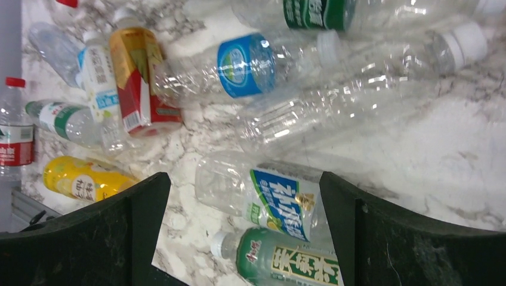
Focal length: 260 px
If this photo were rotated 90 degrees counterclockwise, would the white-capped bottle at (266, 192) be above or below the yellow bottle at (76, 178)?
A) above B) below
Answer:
A)
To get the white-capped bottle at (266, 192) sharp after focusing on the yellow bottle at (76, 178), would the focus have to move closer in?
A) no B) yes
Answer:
B)
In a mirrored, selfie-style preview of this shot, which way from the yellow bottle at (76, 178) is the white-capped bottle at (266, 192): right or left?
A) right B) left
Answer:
B)
